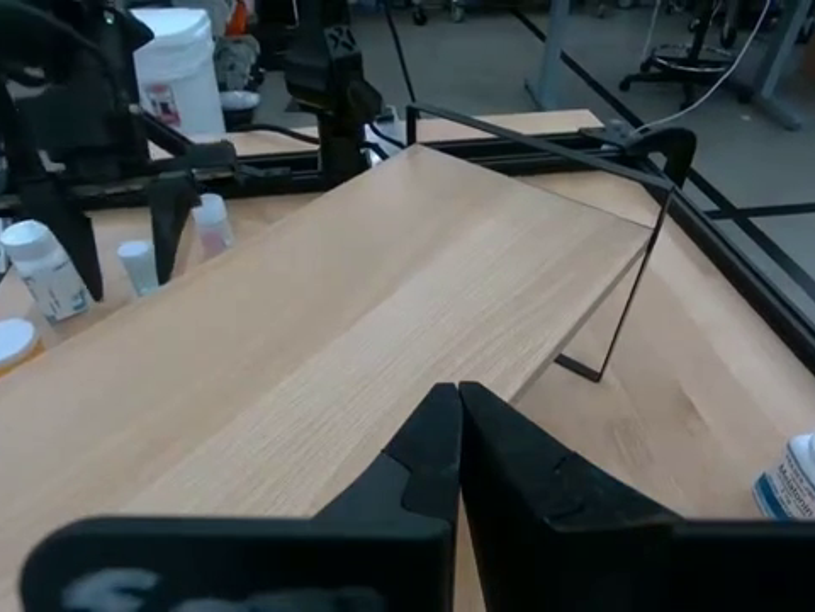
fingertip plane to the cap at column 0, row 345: 25.8 centimetres
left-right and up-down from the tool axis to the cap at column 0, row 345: 29.8 centimetres left and 10.6 centimetres down
